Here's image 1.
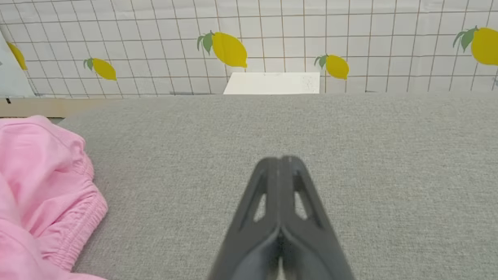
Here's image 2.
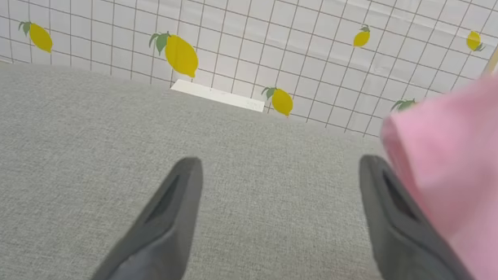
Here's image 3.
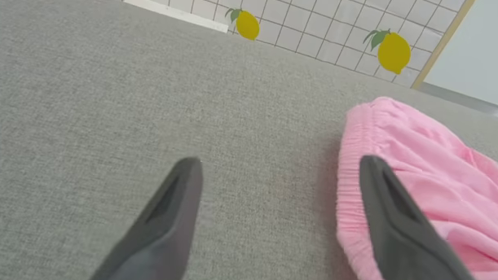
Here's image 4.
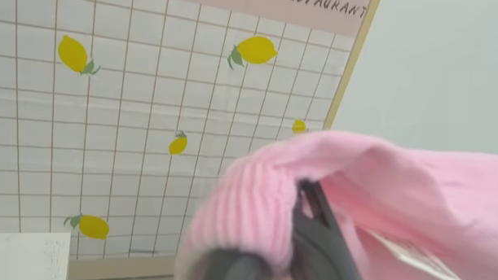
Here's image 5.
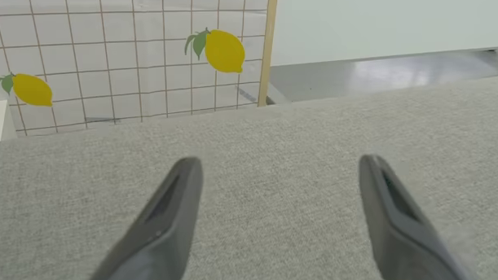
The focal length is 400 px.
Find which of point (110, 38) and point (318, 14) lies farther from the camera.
Looking at point (110, 38) and point (318, 14), the one further back is point (318, 14).

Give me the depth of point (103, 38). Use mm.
In camera coordinates, point (103, 38) has a depth of 658 mm.

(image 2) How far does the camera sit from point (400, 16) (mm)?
By my estimate, point (400, 16) is 818 mm from the camera.

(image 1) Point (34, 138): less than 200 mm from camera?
no

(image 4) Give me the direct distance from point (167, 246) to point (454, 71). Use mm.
The 3D distance between point (167, 246) and point (454, 71) comes to 855 mm.

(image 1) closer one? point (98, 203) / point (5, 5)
Depth-wise, of point (98, 203) and point (5, 5), the nearer is point (98, 203).

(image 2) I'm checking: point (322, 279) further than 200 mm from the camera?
yes

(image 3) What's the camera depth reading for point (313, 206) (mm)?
Measured from the camera, point (313, 206) is 221 mm away.

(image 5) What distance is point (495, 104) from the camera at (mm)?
Looking through the camera, point (495, 104) is about 306 mm away.

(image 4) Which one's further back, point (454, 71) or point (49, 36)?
As for point (454, 71) and point (49, 36), the farther away is point (454, 71).

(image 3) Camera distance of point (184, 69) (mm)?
Along the camera's viewing axis, point (184, 69) is 294 mm out.

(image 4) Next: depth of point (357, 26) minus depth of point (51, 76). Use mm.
Behind point (51, 76), at a greater camera distance, sits point (357, 26), by 115 mm.

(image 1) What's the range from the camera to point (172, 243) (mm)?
Looking through the camera, point (172, 243) is about 285 mm away.

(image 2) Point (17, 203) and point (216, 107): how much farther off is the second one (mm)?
The extra depth of point (216, 107) over point (17, 203) is 183 mm.

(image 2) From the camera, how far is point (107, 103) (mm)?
The camera is separated from point (107, 103) by 381 mm.

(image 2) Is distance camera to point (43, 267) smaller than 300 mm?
yes

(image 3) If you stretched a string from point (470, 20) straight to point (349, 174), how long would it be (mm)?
Going straight from point (470, 20) to point (349, 174) covers 970 mm.

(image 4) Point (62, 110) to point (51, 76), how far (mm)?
As the crow flies, point (62, 110) to point (51, 76) is 56 mm.

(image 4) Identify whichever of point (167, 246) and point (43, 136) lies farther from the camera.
Of point (167, 246) and point (43, 136), the more distant from the viewpoint is point (167, 246).

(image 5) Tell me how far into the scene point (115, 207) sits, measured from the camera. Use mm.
Along the camera's viewing axis, point (115, 207) is 173 mm out.

